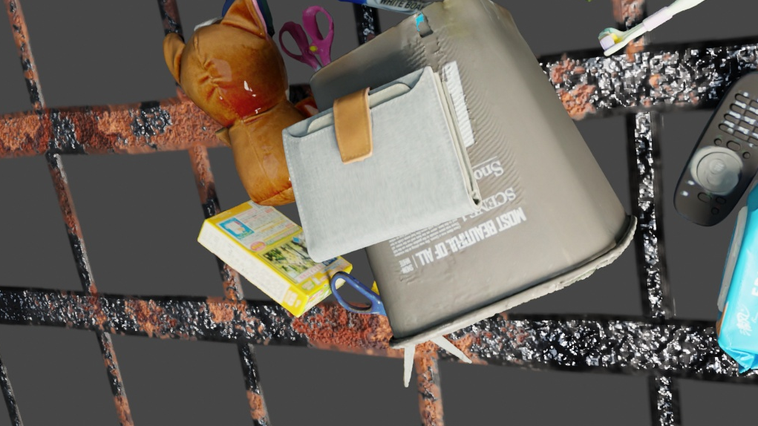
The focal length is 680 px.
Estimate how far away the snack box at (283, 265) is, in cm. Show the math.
Edge pixels: (220, 213), (329, 295)
Real span ≈ 14.5 cm
Apparent span = √((329 - 220)² + (295 - 213)²) = 136 px
Distance from the camera = focal length × real span / apparent span = 680 × 14.5 / 136 = 72.5 cm
